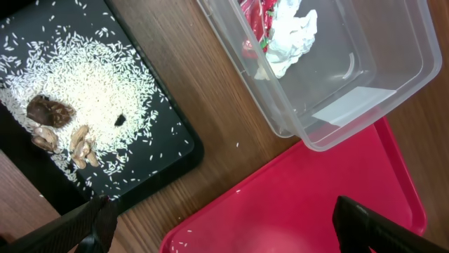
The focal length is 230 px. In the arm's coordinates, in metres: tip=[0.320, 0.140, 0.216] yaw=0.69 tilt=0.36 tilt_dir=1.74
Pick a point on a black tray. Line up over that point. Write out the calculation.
Black tray: pixel (66, 196)
Going straight down, the gripper lands at: (193, 128)
Error right in the picture ≈ -0.167 m
Error up in the picture ≈ -0.086 m
Picture right, in the arm's axes = (cos(yaw), sin(yaw)) = (cos(0.69), sin(0.69)) = (0.771, 0.637)
Picture up, in the arm's axes = (-sin(yaw), cos(yaw)) = (-0.637, 0.771)
Move = error right · picture right + error up · picture up = -0.167 · (0.771, 0.637) + (-0.086) · (-0.637, 0.771) = (-0.074, -0.173) m
New position = tip + move = (0.320, 0.140) + (-0.074, -0.173) = (0.246, -0.033) m
Distance to move = √((-0.074)² + (-0.173)²) = 0.188 m
Lined up to begin with (within 0.02 m)? 0.188 ≥ 0.02, so no
